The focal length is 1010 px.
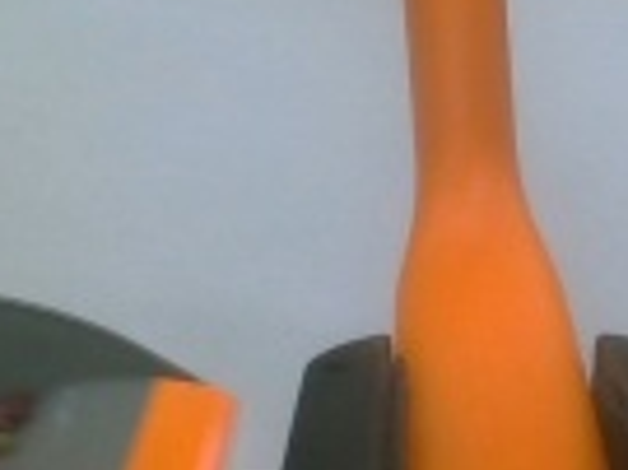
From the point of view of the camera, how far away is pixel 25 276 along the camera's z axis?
266 mm

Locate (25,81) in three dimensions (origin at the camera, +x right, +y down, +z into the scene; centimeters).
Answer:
(-10.0, -5.2, 37.4)

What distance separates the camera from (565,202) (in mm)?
266

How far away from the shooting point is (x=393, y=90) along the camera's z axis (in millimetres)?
335

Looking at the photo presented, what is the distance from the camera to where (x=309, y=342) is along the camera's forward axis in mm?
229

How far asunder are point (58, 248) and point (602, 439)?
0.666ft

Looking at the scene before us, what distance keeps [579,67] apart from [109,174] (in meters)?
0.15

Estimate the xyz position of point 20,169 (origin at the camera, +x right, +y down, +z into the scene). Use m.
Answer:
(-0.087, -0.018, 0.316)

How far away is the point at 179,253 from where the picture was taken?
0.27 metres

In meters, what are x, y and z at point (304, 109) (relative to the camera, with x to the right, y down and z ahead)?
(-0.002, -0.039, 0.329)

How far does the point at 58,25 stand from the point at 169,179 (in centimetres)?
14.2

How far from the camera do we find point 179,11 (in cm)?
41.4

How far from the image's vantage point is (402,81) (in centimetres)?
33.9

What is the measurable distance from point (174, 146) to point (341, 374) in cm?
22.1

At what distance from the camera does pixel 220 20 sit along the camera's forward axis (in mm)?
403

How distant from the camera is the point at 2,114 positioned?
35.1 cm

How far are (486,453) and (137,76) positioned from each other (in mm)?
294
